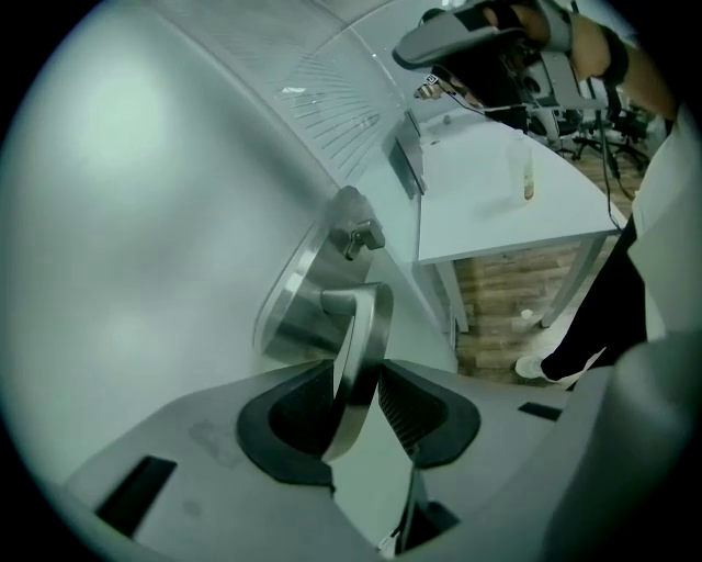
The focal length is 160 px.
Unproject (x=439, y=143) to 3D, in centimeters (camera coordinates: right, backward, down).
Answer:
(54.3, -80.7, -87.2)

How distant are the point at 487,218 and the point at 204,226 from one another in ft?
1.82

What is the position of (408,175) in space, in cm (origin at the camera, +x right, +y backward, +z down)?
(21.4, -57.0, -41.3)

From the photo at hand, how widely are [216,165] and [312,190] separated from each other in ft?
0.37

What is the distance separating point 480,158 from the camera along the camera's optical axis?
50.8cm

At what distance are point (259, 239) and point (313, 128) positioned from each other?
0.20 meters

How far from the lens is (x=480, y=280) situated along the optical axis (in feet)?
3.06

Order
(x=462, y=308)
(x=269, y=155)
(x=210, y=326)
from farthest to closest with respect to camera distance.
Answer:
(x=462, y=308), (x=269, y=155), (x=210, y=326)

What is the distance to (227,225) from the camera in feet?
0.39

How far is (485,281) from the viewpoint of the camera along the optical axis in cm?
90.9

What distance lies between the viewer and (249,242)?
5.31 inches

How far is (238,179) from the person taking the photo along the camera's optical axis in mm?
127

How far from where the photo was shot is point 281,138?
15.5cm

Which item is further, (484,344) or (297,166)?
(484,344)

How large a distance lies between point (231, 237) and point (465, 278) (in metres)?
1.23

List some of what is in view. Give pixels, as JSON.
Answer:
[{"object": "lever", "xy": [361, 330]}, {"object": "round metal rose", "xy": [294, 296]}]

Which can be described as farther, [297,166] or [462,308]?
[462,308]

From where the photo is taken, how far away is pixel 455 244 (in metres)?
0.38
